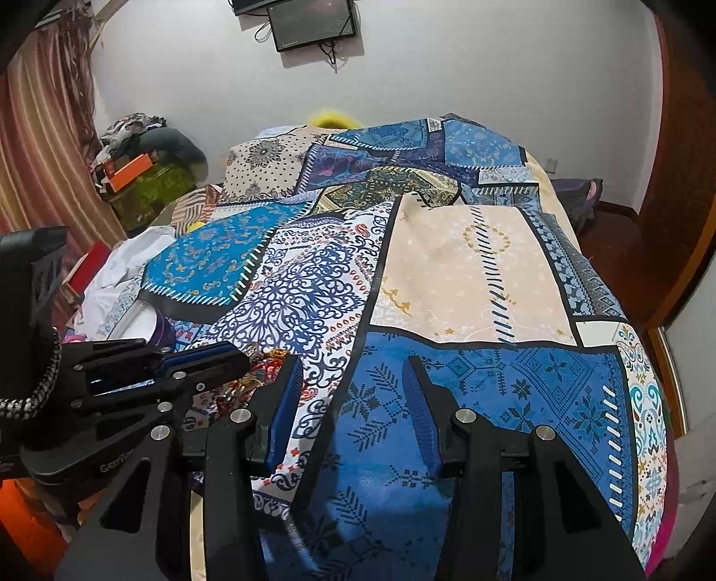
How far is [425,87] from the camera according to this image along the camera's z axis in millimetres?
1038

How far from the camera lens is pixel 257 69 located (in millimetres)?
1037

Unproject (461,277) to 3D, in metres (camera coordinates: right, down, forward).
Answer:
(0.099, -0.016, 0.232)

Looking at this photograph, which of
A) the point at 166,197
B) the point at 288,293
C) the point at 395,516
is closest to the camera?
the point at 395,516

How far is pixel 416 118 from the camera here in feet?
3.863

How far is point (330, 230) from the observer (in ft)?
1.037

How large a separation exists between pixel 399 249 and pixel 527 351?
0.143m

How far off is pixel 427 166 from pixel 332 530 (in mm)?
595

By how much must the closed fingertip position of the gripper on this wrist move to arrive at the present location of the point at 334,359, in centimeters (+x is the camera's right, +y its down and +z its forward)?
(-1.0, 0.4, 4.3)

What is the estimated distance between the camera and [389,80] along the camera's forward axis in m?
1.043

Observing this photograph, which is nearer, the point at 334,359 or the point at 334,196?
the point at 334,359

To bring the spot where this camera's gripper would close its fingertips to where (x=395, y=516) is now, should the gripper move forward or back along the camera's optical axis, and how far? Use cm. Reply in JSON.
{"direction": "back", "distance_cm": 3.7}

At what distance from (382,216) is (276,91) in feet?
4.570

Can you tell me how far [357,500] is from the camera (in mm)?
98

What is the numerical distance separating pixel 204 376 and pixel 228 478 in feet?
0.311

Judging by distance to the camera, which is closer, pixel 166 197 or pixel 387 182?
pixel 387 182

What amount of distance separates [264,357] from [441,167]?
0.496m

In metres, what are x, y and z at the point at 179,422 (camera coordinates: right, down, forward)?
(-0.075, 0.056, 0.097)

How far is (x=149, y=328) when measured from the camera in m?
0.253

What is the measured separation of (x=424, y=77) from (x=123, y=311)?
4.815ft

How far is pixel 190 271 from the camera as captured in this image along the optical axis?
1.131 feet

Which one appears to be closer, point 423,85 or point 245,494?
point 245,494

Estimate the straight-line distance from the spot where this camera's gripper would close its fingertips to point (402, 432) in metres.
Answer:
0.043

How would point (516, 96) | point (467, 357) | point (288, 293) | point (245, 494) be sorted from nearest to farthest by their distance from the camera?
point (245, 494) < point (467, 357) < point (288, 293) < point (516, 96)

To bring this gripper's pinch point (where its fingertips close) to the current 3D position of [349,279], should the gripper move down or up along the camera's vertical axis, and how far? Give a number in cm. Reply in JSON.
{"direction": "up", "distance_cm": 4.9}

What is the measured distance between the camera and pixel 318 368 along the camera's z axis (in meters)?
0.170

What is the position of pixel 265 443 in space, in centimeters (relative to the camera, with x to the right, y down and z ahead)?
(-2.4, 4.2, 6.9)
